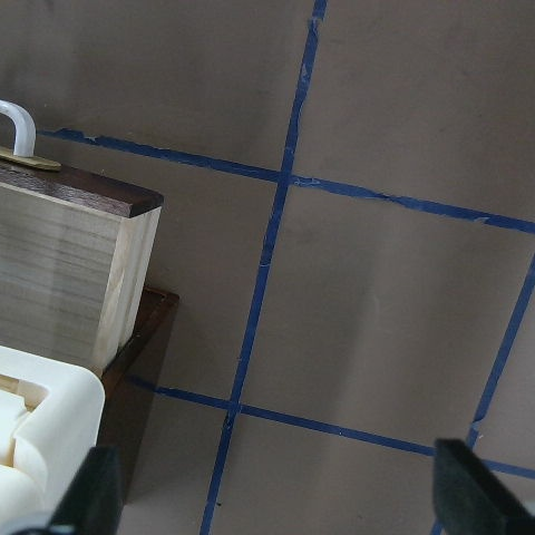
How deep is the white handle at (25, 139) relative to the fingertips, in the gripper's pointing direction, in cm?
18.0
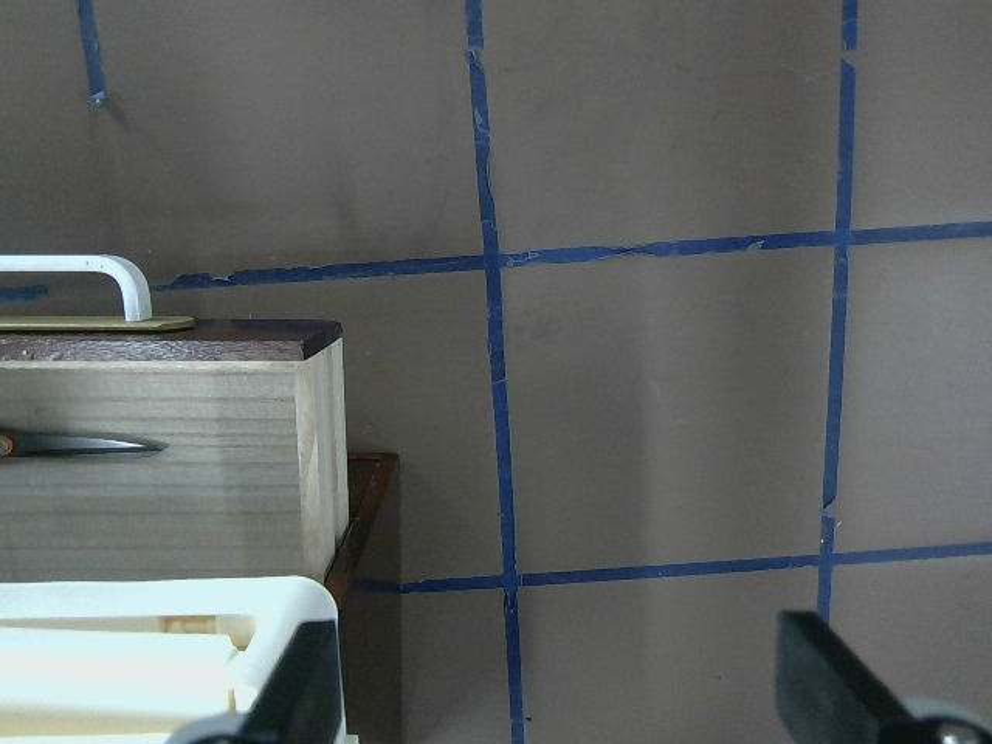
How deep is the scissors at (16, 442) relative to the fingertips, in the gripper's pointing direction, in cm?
22.2
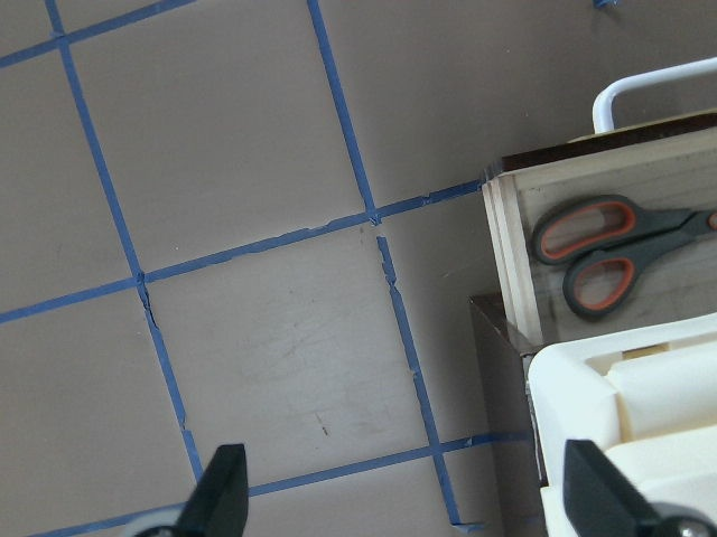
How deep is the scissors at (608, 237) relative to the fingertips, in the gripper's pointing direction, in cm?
19.8
